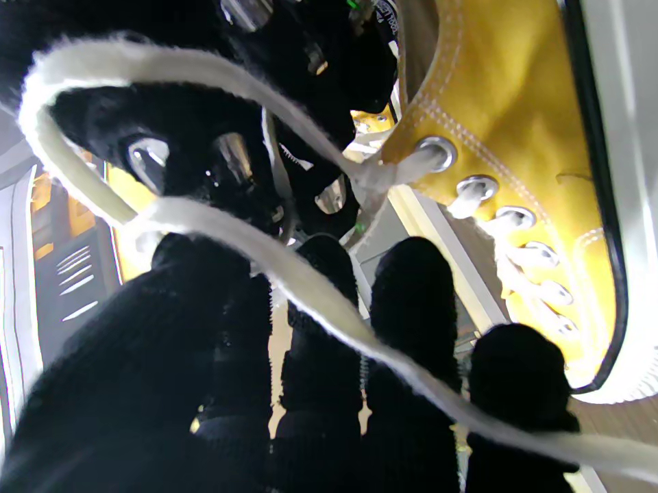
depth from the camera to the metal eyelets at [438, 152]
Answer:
4.1 inches
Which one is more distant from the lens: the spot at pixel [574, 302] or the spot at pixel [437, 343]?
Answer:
the spot at pixel [574, 302]
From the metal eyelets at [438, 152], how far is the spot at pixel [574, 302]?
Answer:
2.8 inches
